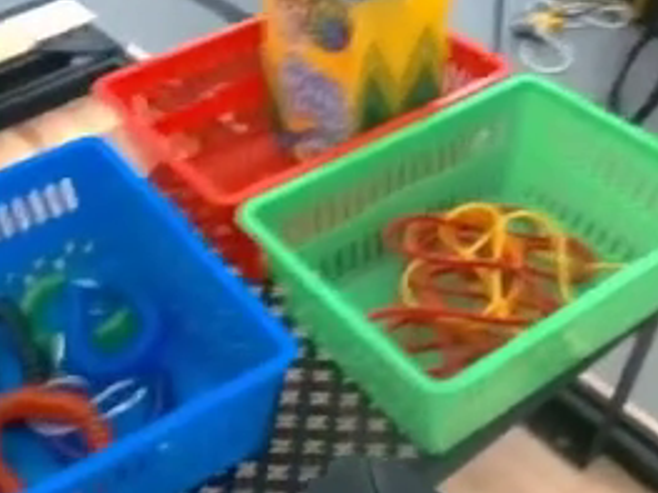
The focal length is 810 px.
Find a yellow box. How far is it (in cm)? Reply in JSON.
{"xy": [354, 48], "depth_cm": 32.0}
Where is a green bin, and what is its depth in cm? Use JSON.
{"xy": [526, 148], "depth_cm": 35.8}
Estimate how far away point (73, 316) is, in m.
0.311
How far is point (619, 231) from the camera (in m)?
0.335
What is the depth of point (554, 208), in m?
0.358
